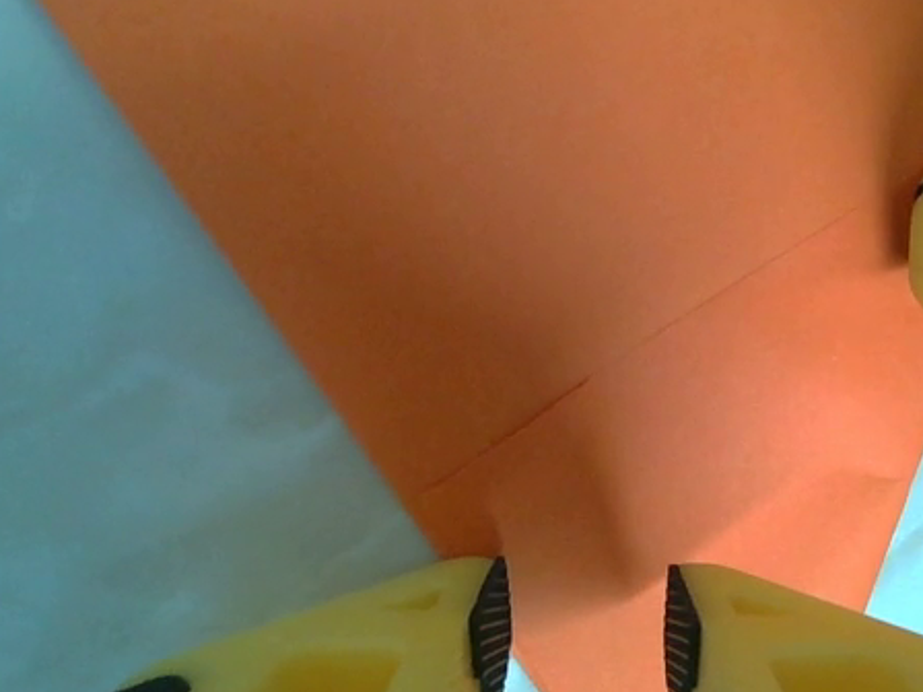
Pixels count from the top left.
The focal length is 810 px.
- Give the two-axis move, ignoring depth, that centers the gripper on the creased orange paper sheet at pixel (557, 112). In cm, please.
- Left by 0.3 cm; up by 5.4 cm
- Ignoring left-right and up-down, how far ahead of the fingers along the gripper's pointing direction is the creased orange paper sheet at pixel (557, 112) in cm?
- 1.1 cm
